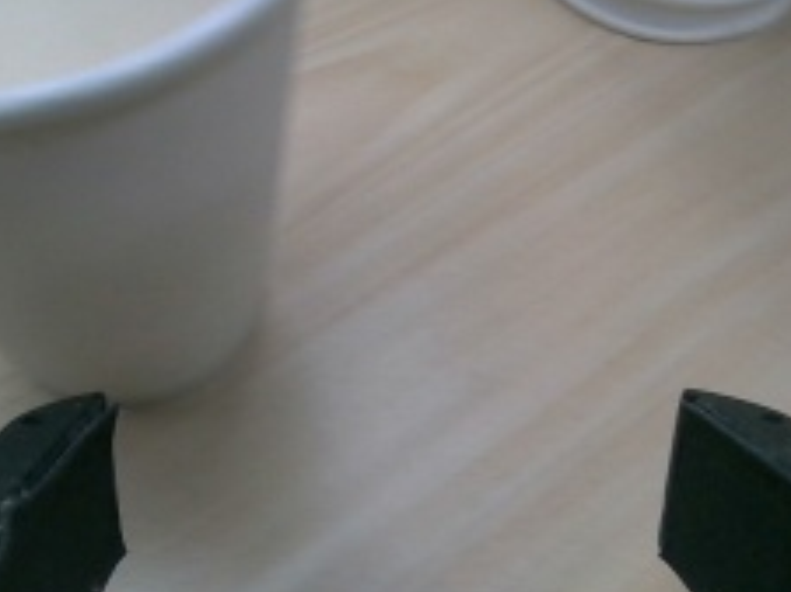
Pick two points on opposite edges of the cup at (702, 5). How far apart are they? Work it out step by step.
Physical size ≈ 6.5 cm
Endpoints: (572, 5), (789, 5)
Size in pixels = 789 − 572 = 217 px
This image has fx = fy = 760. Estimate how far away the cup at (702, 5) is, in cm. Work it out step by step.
Distance from the camera = focal length × physical size / size in pixels = 760 × 6.5 / 217 = 22.8 cm
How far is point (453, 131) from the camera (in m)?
0.208
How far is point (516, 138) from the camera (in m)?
0.207
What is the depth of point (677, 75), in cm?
22.1
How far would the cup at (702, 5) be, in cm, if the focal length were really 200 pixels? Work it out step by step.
Distance from the camera = focal length × physical size / size in pixels = 200 × 6.5 / 217 = 6.0 cm
